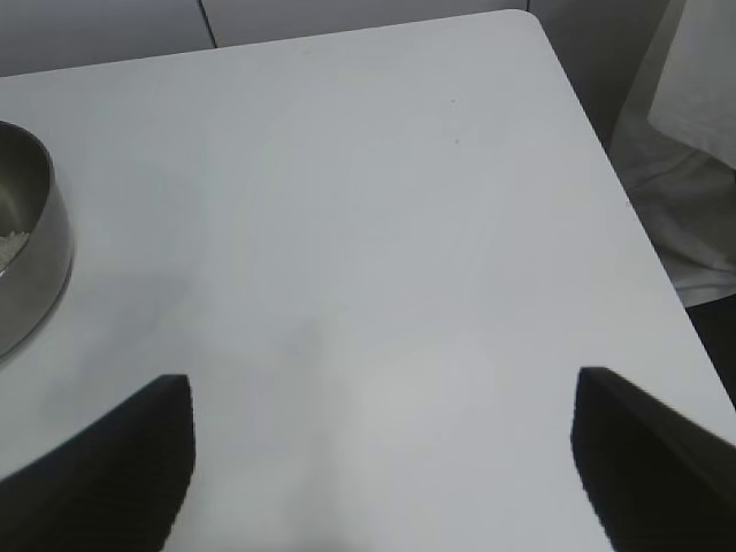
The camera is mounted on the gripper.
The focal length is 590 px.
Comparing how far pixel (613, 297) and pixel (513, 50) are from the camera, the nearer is pixel (613, 297).
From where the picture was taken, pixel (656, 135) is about sixty-five centimetres away.
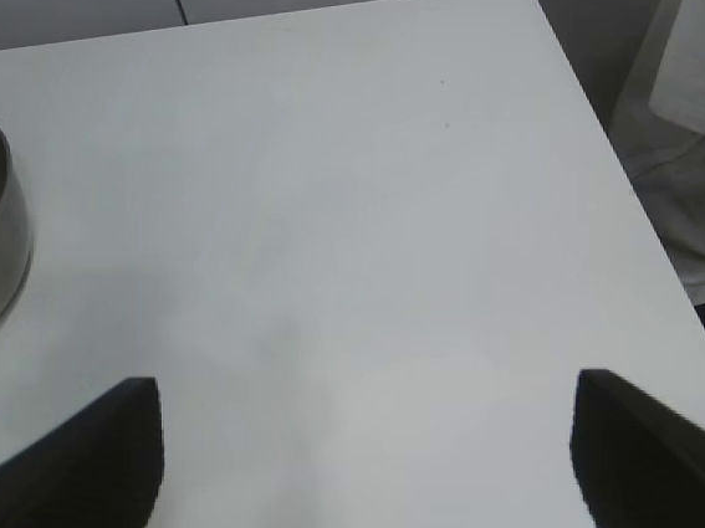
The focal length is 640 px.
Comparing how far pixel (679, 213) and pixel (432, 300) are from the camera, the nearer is pixel (432, 300).
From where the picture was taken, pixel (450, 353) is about thirty-nine centimetres away.
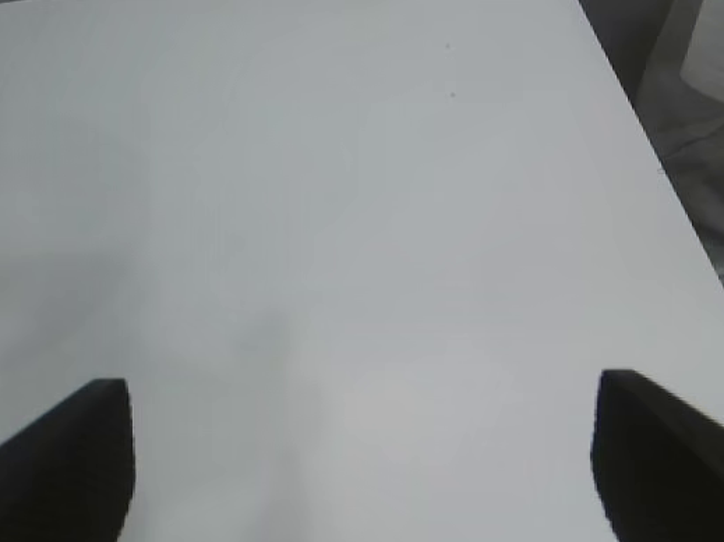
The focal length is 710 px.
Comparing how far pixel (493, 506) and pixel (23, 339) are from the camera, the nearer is pixel (493, 506).
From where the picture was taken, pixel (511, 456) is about thirty-five centimetres away.
